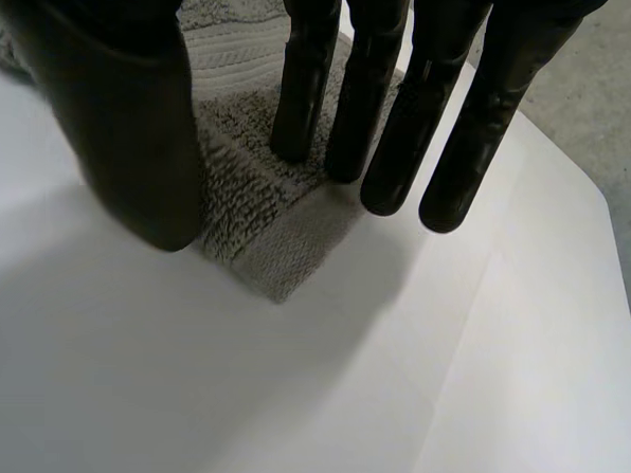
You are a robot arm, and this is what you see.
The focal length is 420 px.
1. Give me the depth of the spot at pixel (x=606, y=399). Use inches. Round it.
9 in
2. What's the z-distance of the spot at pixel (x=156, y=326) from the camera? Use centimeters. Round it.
11 cm
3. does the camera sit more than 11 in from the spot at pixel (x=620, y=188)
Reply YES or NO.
YES
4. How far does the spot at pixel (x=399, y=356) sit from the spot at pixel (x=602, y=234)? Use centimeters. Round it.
37 cm
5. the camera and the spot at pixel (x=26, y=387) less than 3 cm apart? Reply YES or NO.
NO
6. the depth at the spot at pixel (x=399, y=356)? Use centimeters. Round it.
15 cm
